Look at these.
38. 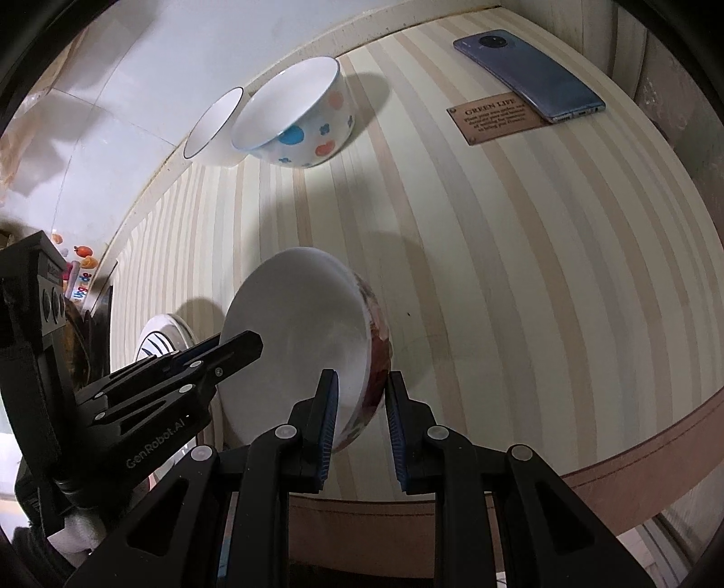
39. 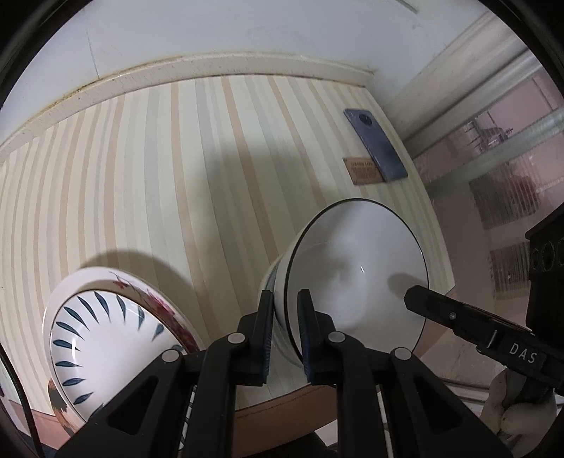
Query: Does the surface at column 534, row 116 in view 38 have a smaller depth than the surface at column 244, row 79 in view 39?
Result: Yes
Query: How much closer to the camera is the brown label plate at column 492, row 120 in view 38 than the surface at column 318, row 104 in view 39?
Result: 16.6 centimetres
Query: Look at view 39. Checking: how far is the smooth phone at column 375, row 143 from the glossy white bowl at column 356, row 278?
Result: 28.8 centimetres
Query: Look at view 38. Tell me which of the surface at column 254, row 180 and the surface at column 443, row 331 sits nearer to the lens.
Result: The surface at column 443, row 331
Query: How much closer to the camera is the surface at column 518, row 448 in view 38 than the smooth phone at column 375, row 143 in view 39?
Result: 27.1 centimetres
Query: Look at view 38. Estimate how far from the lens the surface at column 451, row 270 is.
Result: 16.0 centimetres
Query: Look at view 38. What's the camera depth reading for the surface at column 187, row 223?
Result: 32.2 centimetres
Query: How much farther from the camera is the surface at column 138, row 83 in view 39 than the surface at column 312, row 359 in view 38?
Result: 6.0 centimetres
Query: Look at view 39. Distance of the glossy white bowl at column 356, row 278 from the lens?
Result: 16.2 centimetres
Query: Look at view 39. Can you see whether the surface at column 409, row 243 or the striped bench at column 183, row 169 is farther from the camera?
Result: The striped bench at column 183, row 169
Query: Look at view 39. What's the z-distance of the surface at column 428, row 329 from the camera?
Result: 28.8 centimetres
